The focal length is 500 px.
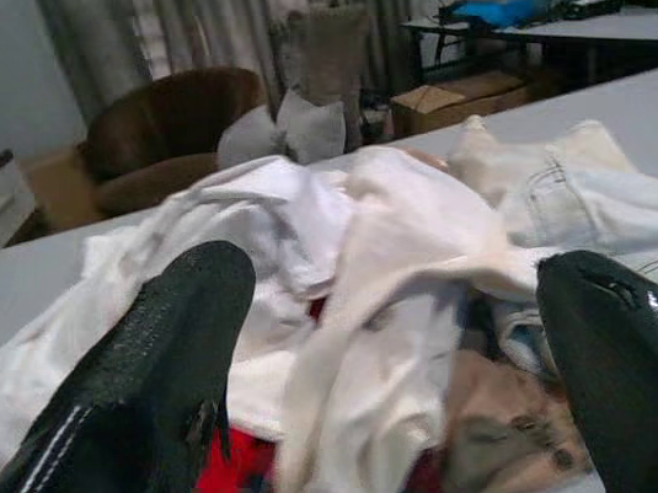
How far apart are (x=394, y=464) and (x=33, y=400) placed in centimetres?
19.7

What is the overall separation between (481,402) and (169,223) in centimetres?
21.2

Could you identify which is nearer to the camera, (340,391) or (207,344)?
(207,344)

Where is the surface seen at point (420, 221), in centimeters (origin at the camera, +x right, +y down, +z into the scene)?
(5.6, -1.5, 30.7)

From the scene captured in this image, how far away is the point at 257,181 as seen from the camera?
0.971 feet

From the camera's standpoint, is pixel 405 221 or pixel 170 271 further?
pixel 405 221

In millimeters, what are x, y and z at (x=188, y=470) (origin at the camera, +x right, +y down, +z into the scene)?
(-20, 33, 74)

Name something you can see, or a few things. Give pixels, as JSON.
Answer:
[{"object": "brown armchair", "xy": [165, 134]}]

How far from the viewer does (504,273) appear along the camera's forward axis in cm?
27.2

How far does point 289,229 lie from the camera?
11.00 inches

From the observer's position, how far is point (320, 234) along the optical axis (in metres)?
0.29

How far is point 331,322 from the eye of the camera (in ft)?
0.84

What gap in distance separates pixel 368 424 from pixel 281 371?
2.09 inches

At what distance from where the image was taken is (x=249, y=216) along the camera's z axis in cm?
28.1

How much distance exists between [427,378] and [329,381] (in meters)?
0.05

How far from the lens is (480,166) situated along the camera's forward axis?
471 millimetres

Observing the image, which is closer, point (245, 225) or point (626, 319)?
point (626, 319)

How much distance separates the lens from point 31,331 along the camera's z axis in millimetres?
334
